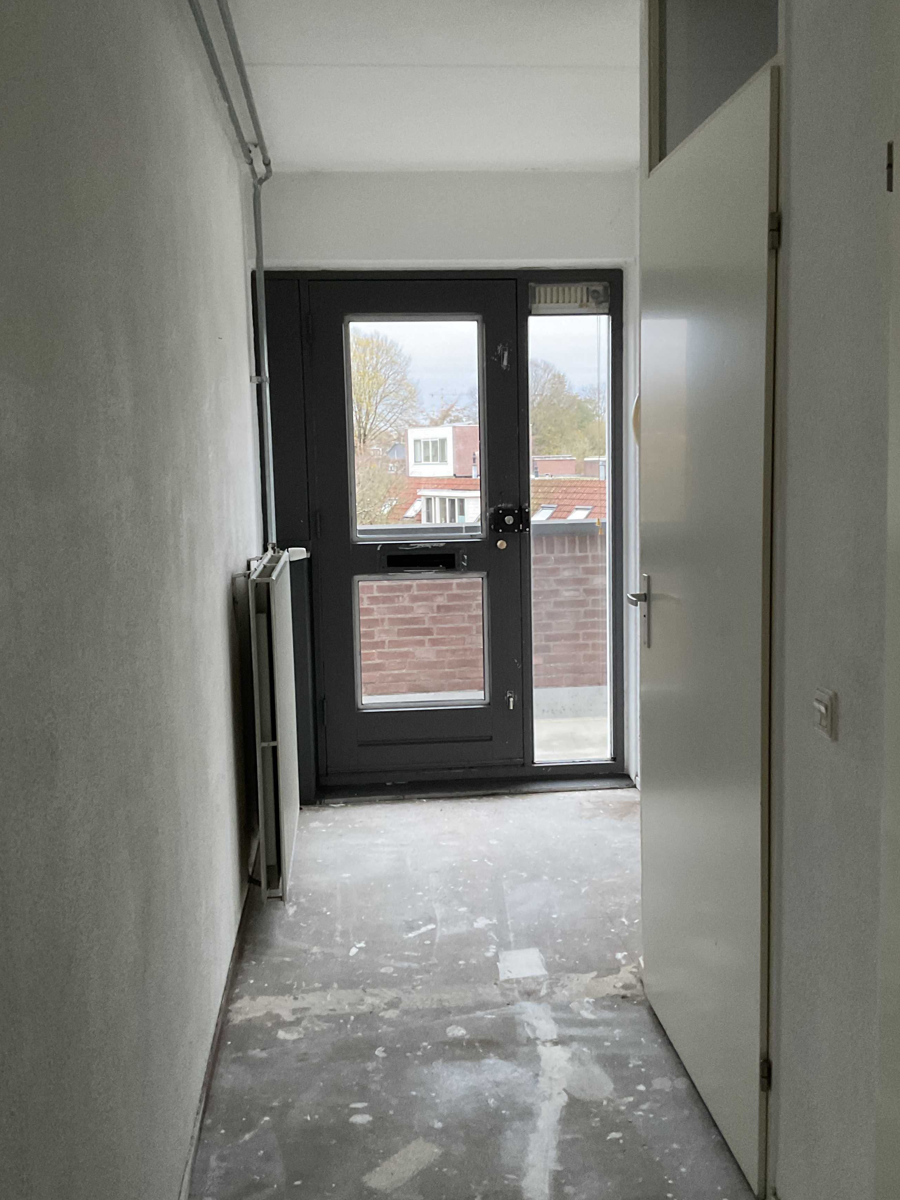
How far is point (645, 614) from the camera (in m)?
2.78
